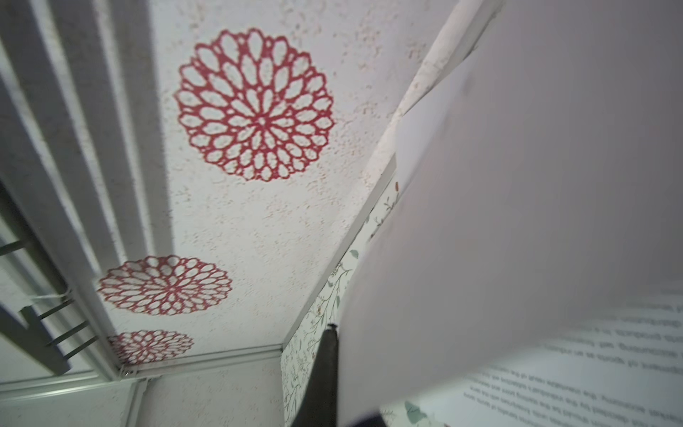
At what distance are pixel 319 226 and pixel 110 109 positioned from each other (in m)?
0.301

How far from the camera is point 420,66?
0.277 meters

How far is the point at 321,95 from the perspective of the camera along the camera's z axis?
0.902 feet

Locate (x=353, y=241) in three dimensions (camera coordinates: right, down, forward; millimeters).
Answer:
(22, 53, 393)

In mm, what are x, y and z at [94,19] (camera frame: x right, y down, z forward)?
(-194, -139, 188)

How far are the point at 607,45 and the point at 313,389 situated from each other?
225 millimetres

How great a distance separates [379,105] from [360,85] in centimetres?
3.6

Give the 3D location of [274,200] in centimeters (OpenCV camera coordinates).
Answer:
(-9.9, -1.0, 36.7)

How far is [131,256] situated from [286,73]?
359mm

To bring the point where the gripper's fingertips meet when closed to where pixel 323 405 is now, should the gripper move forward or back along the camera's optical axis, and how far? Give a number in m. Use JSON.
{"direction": "back", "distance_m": 0.035}

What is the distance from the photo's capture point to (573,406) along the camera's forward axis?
0.139 metres

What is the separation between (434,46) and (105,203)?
1.414 ft

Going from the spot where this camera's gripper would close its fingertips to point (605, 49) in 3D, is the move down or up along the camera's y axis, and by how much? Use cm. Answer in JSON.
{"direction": "up", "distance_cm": 13.7}

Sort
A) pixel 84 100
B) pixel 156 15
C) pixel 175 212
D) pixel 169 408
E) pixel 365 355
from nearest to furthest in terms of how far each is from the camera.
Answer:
pixel 156 15 → pixel 84 100 → pixel 365 355 → pixel 175 212 → pixel 169 408

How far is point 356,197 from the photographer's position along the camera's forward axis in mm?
393

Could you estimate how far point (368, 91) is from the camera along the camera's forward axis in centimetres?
28.3

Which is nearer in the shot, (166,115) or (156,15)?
(156,15)

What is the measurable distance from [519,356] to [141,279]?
1.751 feet

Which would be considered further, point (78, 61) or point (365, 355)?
point (365, 355)

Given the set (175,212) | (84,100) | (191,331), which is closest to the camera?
(84,100)

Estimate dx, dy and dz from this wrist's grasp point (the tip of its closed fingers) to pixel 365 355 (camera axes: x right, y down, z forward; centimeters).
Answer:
(3.5, 13.1, 21.8)

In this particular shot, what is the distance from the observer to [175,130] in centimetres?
26.1

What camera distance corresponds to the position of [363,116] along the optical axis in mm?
304

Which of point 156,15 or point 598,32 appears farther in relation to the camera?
point 156,15

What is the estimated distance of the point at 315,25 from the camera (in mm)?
227

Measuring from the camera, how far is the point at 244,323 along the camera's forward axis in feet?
2.080

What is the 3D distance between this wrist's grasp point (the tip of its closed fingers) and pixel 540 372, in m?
0.152
